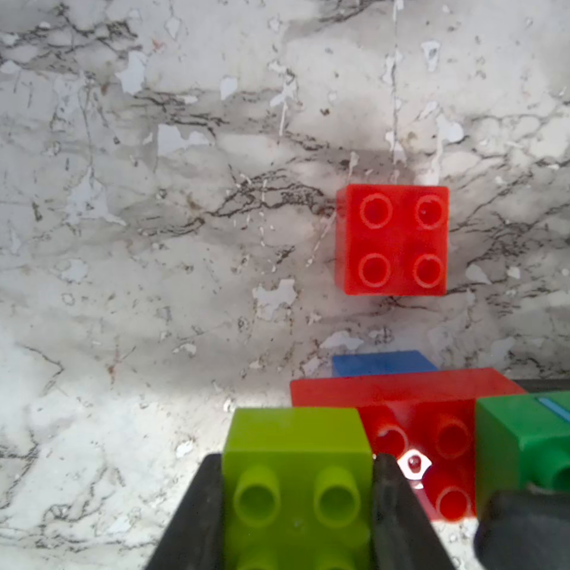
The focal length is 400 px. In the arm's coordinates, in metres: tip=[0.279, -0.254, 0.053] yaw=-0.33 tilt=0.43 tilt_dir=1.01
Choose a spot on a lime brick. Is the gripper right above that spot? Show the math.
Lime brick: pixel (295, 497)
Spot straight below the gripper: (290, 471)
Gap right in the picture ≈ -0.001 m
Gap up in the picture ≈ 0.006 m (measured parallel to the ground, though from here the point appears below the landing spot)
Picture right, in the arm's axes = (cos(yaw), sin(yaw)) = (cos(-0.33), sin(-0.33)) = (0.946, -0.324)
Picture up, in the arm's axes = (-sin(yaw), cos(yaw)) = (0.324, 0.946)
Move = gap right * picture right + gap up * picture up = -0.001 * (0.946, -0.324) + 0.006 * (0.324, 0.946) = (0.001, 0.006) m
New position = tip + move = (0.279, -0.254) + (0.001, 0.006) = (0.280, -0.248) m
Distance to move = sqrt(0.001^2 + 0.006^2) = 0.006 m
Lined up (within 0.02 m)? 0.006 < 0.02, so yes
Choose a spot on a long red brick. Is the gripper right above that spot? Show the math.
Long red brick: pixel (405, 396)
Spot straight below the gripper: (290, 471)
Gap right in the picture ≈ 0.031 m
Gap up in the picture ≈ 0.013 m
Picture right, in the arm's axes = (cos(yaw), sin(yaw)) = (cos(-0.33), sin(-0.33)) = (0.946, -0.324)
Picture up, in the arm's axes = (-sin(yaw), cos(yaw)) = (0.324, 0.946)
Move = gap right * picture right + gap up * picture up = 0.031 * (0.946, -0.324) + 0.013 * (0.324, 0.946) = (0.034, 0.002) m
New position = tip + move = (0.279, -0.254) + (0.034, 0.002) = (0.313, -0.252) m
Distance to move = sqrt(0.034^2 + 0.002^2) = 0.034 m
Lined up (within 0.02 m)? 0.034 >= 0.02, so no
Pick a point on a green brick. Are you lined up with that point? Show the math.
Green brick: pixel (565, 449)
Spot straight below the gripper: (290, 471)
Gap right in the picture ≈ 0.054 m
Gap up in the picture ≈ 0.012 m
Picture right, in the arm's axes = (cos(yaw), sin(yaw)) = (cos(-0.33), sin(-0.33)) = (0.946, -0.324)
Picture up, in the arm's axes = (-sin(yaw), cos(yaw)) = (0.324, 0.946)
Move = gap right * picture right + gap up * picture up = 0.054 * (0.946, -0.324) + 0.012 * (0.324, 0.946) = (0.055, -0.006) m
New position = tip + move = (0.279, -0.254) + (0.055, -0.006) = (0.334, -0.260) m
Distance to move = sqrt(0.055^2 + (-0.006)^2) = 0.055 m
Lined up (within 0.02 m)? 0.055 >= 0.02, so no
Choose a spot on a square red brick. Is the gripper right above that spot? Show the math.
Square red brick: pixel (393, 239)
Spot straight below the gripper: (290, 471)
Gap right in the picture ≈ 0.032 m
Gap up in the picture ≈ 0.051 m
Picture right, in the arm's axes = (cos(yaw), sin(yaw)) = (cos(-0.33), sin(-0.33)) = (0.946, -0.324)
Picture up, in the arm's axes = (-sin(yaw), cos(yaw)) = (0.324, 0.946)
Move = gap right * picture right + gap up * picture up = 0.032 * (0.946, -0.324) + 0.051 * (0.324, 0.946) = (0.047, 0.038) m
New position = tip + move = (0.279, -0.254) + (0.047, 0.038) = (0.326, -0.216) m
Distance to move = sqrt(0.047^2 + 0.038^2) = 0.060 m
Lined up (within 0.02 m)? 0.060 >= 0.02, so no
